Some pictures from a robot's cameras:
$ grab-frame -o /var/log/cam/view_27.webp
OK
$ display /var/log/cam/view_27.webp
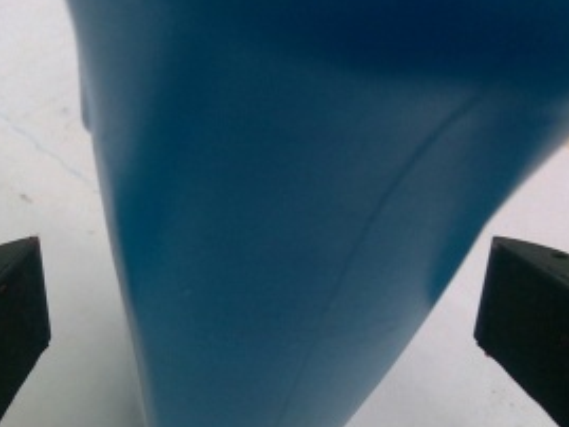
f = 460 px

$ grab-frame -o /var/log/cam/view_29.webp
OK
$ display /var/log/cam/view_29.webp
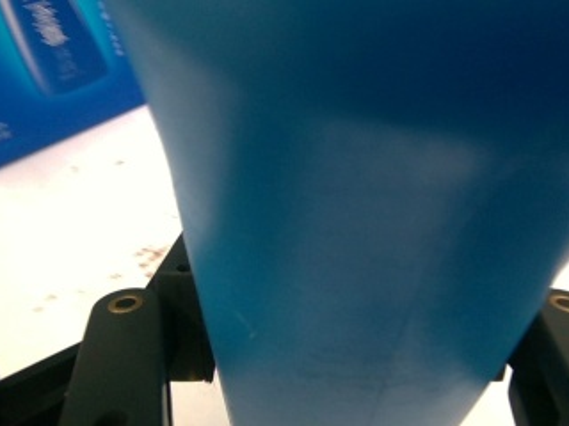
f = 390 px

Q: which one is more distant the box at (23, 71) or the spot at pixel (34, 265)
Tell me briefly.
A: I think the box at (23, 71).
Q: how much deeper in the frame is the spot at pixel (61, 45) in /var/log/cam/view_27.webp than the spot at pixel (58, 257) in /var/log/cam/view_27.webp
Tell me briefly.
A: 9.3 centimetres farther.
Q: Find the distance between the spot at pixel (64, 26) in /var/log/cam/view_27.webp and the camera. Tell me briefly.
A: I'd estimate 28.4 centimetres.
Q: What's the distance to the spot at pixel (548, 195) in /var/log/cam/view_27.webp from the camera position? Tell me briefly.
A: Estimated at 26.2 centimetres.
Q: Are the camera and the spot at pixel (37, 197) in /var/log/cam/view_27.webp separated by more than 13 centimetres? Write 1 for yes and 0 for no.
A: 1
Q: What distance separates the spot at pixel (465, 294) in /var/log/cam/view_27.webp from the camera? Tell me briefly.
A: It's 20.7 centimetres away.
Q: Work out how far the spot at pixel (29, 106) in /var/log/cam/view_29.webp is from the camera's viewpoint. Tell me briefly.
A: 35.4 centimetres or so.
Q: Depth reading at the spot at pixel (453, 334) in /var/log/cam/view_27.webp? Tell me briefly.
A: Estimated at 19.3 centimetres.
